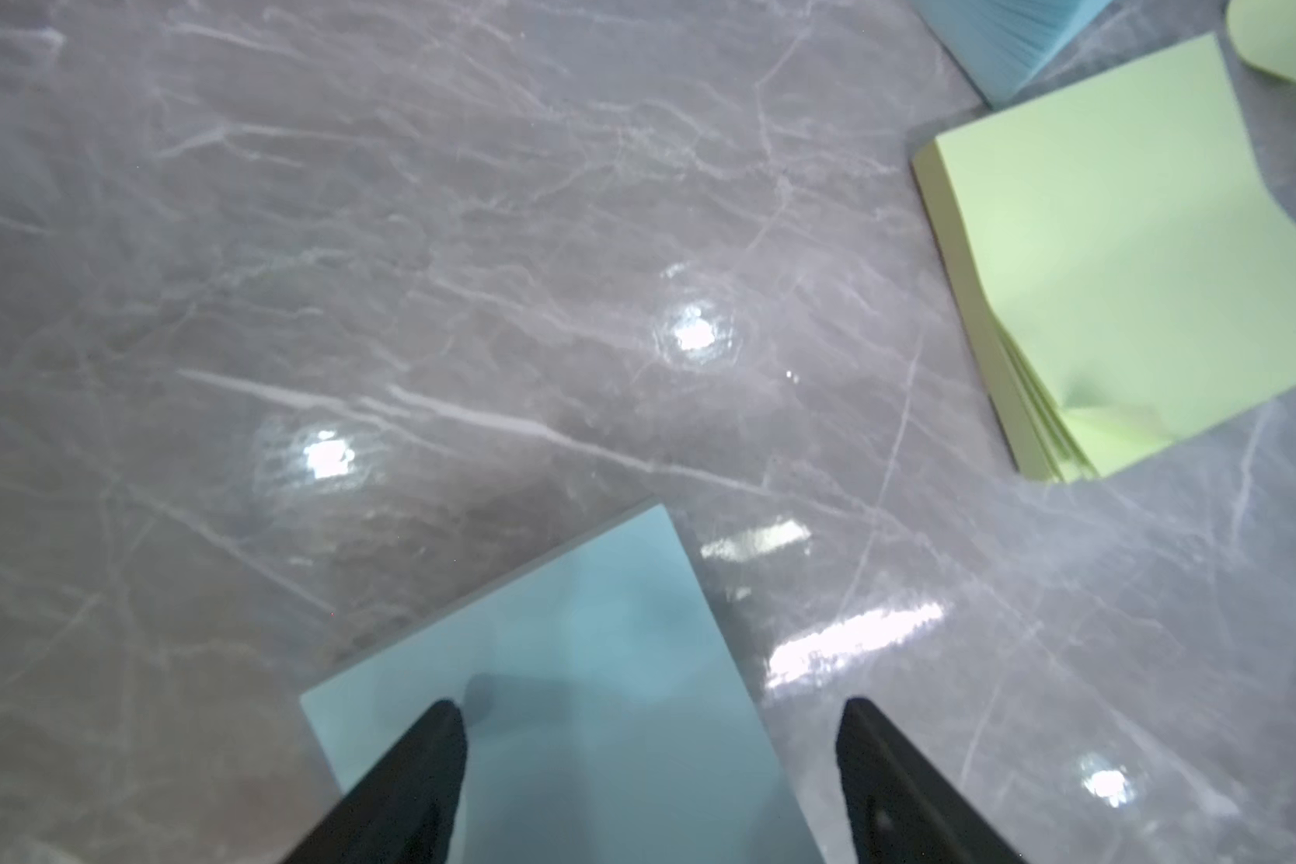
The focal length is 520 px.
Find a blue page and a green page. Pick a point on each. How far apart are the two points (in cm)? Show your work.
Blue page: at (590, 636), depth ≈ 10.4 cm
Green page: at (1165, 306), depth ≈ 11.4 cm
Difference across the image ≈ 14.0 cm
Depth difference = 11.4 − 10.4 = 1.0 cm
Total distance = √(difference across the image² + depth difference²) = √(14.0² + 1.0²) = 14.0 cm
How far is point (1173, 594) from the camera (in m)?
0.130
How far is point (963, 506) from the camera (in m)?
0.124
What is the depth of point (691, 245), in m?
0.118
